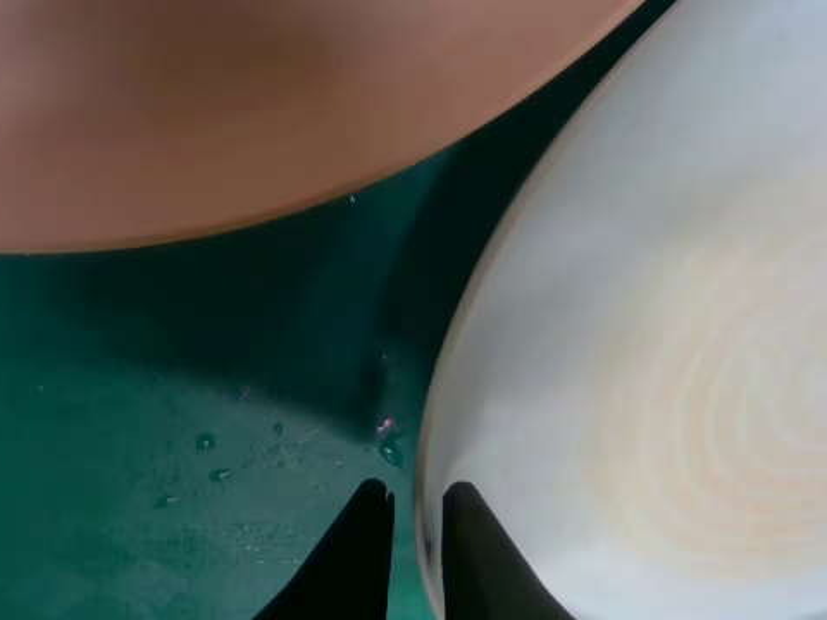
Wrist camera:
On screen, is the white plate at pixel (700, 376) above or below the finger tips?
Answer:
above
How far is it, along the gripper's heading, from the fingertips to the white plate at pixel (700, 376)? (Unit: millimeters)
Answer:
22
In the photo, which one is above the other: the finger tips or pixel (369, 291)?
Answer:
pixel (369, 291)
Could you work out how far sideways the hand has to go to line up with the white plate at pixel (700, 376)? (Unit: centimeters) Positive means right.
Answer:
5.7
